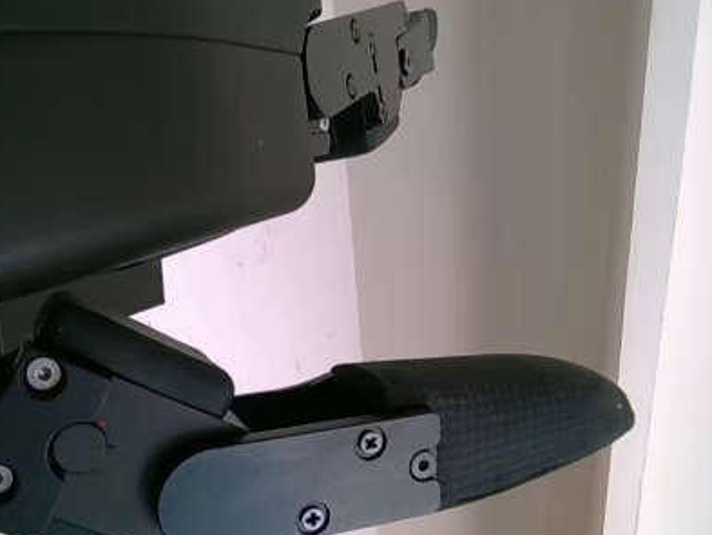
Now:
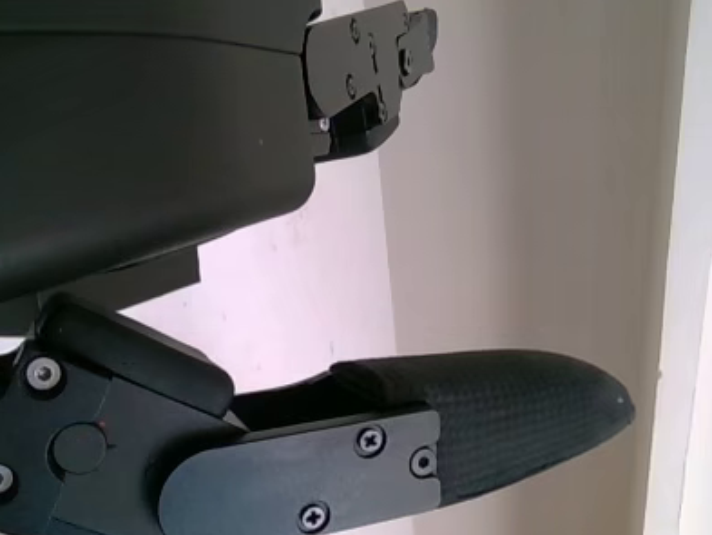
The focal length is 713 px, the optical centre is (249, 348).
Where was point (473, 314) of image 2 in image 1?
[438, 332]
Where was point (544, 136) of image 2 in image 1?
[508, 160]
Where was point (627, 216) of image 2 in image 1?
[587, 240]
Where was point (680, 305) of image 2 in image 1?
[637, 327]
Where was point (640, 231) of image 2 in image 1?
[599, 254]
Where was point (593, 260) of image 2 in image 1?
[554, 281]
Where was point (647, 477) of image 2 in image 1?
[605, 495]
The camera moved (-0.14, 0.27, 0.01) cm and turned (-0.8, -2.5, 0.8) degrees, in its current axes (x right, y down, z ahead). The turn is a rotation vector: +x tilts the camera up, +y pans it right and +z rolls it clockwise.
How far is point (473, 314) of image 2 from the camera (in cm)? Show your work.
Match in image 1: (438, 332)
Lens distortion: small
With the camera's turn undone = (438, 332) rotated by (0.8, 2.5, -0.8) degrees = (471, 319)
Shift in y = 319 - 314 = 5 px, too small to triangulate
Depth by eye ≈ 40.9 cm
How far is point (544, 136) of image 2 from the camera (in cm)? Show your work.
Match in image 1: (508, 160)
Lens distortion: small
With the camera's turn undone = (508, 160) rotated by (0.8, 2.5, -0.8) degrees = (542, 142)
Shift in y = 142 - 136 = 6 px, too small to triangulate
Depth by eye ≈ 35.5 cm
